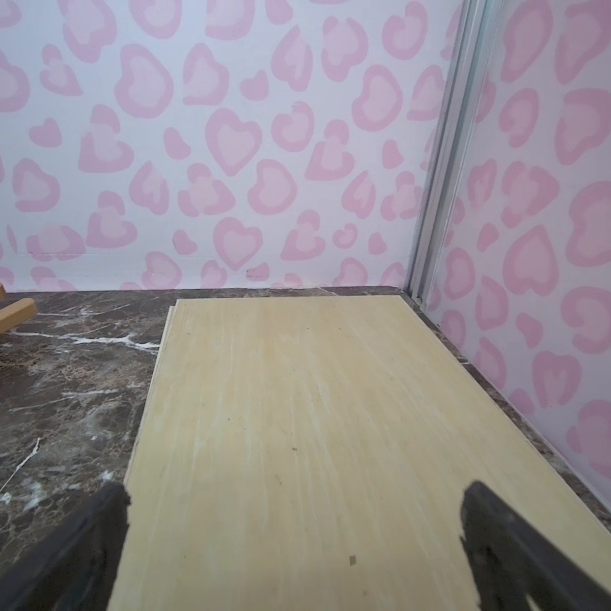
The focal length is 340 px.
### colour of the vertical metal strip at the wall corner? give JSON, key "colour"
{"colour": "silver-grey"}

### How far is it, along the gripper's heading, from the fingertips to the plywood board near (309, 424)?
roughly 144 millimeters

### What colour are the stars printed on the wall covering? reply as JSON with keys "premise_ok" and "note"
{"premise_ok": false, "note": "The printed shapes are hearts, not stars, and they are pink."}

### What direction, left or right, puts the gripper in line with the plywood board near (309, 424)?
right

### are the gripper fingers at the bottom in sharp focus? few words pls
No, they're blurry.

